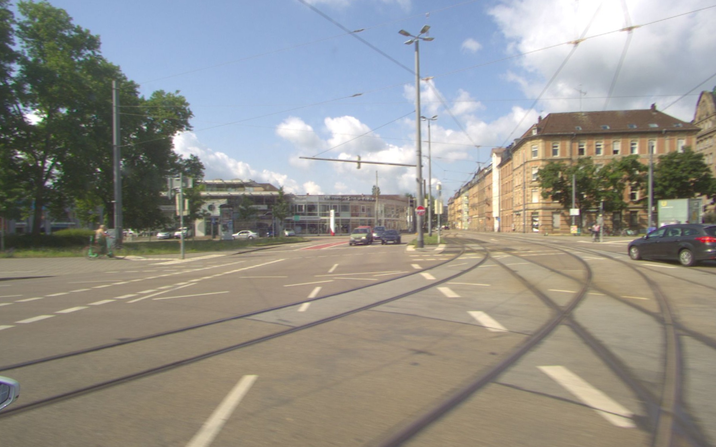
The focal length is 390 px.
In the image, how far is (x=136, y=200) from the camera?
3980cm

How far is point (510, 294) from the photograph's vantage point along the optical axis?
8.48 meters

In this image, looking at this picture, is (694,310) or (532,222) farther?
(532,222)

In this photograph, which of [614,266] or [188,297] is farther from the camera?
[614,266]

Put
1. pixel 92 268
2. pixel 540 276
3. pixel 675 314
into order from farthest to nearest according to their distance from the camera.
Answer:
1. pixel 92 268
2. pixel 540 276
3. pixel 675 314

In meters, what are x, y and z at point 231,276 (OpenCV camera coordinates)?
(-3.80, 1.54, 11.95)

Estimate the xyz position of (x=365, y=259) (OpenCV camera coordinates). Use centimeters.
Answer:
(35, 154, 1771)

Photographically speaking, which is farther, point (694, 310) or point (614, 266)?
point (614, 266)

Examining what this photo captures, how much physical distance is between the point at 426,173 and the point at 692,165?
3488 cm

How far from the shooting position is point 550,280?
34.6ft

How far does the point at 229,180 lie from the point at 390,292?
74.8 meters

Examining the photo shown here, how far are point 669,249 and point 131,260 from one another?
2329 centimetres

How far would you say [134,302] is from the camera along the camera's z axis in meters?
7.92

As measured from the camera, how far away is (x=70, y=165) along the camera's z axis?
3294cm

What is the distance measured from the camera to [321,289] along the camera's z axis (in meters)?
9.53

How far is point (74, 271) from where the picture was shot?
1491 centimetres

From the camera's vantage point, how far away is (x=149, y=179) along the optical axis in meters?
40.8

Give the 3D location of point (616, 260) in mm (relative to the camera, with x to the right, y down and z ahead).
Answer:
(11073, 1513, 16552)

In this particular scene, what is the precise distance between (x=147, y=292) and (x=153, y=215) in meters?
42.2

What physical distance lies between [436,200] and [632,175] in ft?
140

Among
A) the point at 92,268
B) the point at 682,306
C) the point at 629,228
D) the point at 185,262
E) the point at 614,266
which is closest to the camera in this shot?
the point at 682,306

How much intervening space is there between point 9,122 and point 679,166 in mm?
70063

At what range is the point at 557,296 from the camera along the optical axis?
8.28m
